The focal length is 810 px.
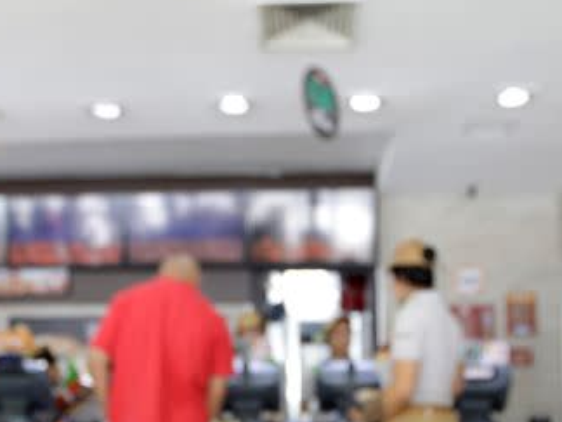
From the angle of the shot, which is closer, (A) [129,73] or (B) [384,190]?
(A) [129,73]

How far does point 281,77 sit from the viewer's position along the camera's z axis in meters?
3.96

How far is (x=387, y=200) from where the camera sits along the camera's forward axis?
634 cm

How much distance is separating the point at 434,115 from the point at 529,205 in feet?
7.16

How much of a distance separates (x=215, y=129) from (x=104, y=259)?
5.59ft

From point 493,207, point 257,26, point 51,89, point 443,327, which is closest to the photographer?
point 443,327

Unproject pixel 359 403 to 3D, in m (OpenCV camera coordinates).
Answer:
(0.30, 0.73, 3.01)

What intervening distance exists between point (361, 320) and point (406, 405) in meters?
3.36

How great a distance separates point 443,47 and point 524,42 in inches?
13.2

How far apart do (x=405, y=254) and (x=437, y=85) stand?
1418 millimetres

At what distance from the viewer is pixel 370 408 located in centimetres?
270

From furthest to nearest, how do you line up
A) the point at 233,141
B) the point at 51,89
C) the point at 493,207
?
the point at 493,207
the point at 233,141
the point at 51,89

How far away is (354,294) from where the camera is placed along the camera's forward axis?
596cm

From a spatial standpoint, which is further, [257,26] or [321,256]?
[321,256]

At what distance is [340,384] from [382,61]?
1.55 meters

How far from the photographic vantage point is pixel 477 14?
324cm

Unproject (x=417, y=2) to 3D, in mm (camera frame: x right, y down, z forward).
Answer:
(509, -775, 3132)

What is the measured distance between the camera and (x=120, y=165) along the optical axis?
5.96 m

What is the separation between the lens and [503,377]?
377cm

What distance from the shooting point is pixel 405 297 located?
2848 millimetres

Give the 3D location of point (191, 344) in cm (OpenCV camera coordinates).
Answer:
(-31, 46, 271)

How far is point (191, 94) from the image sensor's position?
13.8 feet

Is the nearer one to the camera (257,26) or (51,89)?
(257,26)
